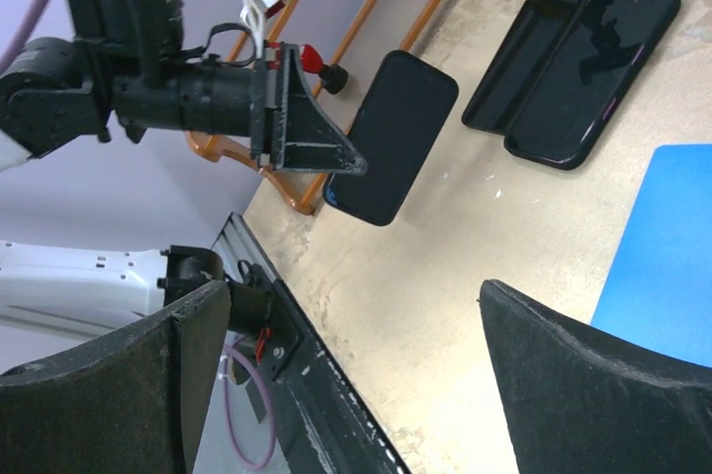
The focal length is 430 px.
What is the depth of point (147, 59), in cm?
30.6
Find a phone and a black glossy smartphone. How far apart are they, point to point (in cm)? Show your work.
Phone: pixel (541, 24), depth: about 39.5 cm
Black glossy smartphone: pixel (413, 93), depth: about 37.8 cm
Gap in the image plane: about 14.0 cm
Depth gap = 39.5 - 37.8 = 1.7 cm
Distance = sqrt(gap in the image plane^2 + depth gap^2) = sqrt(14.0^2 + 1.7^2) = 14.1 cm
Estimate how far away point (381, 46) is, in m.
0.601
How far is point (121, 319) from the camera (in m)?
0.783
